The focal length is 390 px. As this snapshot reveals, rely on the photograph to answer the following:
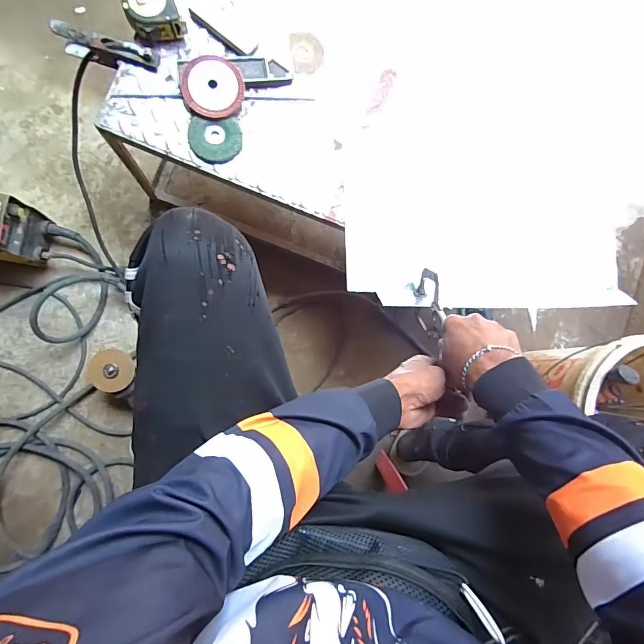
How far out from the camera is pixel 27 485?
83.1 centimetres

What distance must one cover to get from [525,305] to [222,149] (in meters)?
0.82

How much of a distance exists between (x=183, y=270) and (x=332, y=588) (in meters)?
0.26

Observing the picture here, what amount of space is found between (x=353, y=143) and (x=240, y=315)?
0.46 meters

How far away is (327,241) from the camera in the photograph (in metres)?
0.96

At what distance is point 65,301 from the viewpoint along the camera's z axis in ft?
2.80

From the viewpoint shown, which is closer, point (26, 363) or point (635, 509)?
point (635, 509)

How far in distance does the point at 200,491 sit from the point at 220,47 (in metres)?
0.69

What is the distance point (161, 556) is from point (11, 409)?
2.653ft

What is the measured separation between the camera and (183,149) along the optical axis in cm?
62.5

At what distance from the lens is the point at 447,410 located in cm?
48.8

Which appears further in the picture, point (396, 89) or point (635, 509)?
point (396, 89)

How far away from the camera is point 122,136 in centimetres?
61.7

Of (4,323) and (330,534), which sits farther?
(4,323)

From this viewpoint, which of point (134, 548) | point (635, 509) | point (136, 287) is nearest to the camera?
point (134, 548)

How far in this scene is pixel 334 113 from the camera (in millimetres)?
664

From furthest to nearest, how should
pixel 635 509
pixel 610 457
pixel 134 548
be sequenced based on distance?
pixel 610 457, pixel 635 509, pixel 134 548

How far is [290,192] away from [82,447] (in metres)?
0.69

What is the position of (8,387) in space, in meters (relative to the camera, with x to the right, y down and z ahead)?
(-0.666, 0.138, 0.820)

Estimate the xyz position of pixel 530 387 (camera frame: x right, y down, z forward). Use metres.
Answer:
(0.200, 0.063, 0.372)

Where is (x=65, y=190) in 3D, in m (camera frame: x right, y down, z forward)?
(-0.579, -0.298, 0.878)

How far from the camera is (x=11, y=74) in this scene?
2.892 ft

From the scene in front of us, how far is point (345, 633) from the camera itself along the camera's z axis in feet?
0.80
